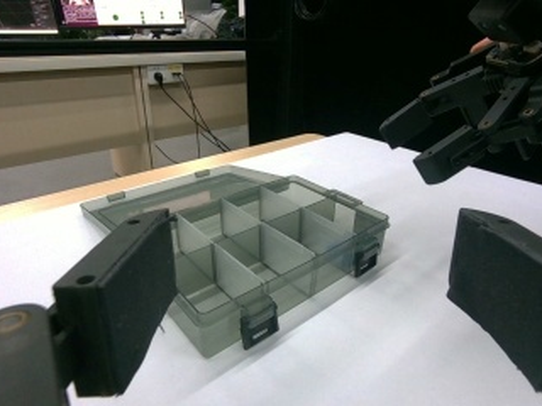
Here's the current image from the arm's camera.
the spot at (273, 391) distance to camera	8.6 inches.
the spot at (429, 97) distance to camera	11.1 inches.
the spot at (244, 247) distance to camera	12.5 inches.
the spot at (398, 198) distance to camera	18.0 inches.
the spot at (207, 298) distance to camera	11.5 inches.
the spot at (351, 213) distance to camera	14.2 inches.
